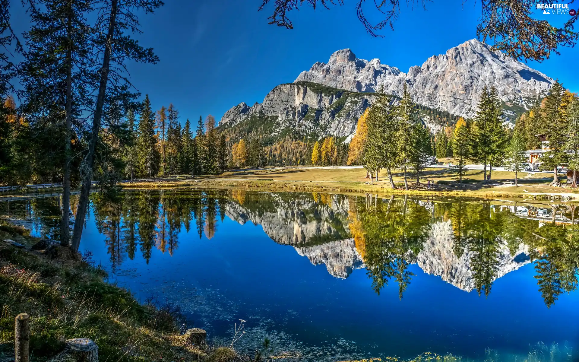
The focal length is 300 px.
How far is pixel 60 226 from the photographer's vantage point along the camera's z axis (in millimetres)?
21984

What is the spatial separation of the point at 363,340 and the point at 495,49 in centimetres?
784

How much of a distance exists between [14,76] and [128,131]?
4.90 metres

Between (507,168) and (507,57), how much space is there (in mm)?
51958

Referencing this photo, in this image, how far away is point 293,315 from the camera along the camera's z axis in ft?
33.3

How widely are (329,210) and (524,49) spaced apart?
2918 cm

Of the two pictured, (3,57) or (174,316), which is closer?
(3,57)

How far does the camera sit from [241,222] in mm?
27516

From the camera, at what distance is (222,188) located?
2339 inches

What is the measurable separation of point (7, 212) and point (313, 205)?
3015 centimetres

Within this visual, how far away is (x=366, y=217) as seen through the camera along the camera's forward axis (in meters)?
27.8

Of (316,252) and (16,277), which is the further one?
(316,252)

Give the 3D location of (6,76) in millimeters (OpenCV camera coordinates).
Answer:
(-11881, -4399, 12516)

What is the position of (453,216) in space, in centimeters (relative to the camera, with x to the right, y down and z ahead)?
(1535, 330, 2797)

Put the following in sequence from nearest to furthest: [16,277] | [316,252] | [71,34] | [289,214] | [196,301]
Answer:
[16,277], [196,301], [71,34], [316,252], [289,214]

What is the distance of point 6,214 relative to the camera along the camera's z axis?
25.6 meters

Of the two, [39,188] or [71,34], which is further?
[39,188]

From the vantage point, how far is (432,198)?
41.6 meters

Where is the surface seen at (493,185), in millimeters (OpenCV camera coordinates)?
(31368, 720, 45906)

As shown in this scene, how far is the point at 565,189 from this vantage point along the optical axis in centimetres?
3997

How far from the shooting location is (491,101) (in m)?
49.9

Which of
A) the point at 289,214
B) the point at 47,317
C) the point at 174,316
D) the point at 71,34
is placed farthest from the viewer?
the point at 289,214

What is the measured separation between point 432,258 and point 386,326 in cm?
798
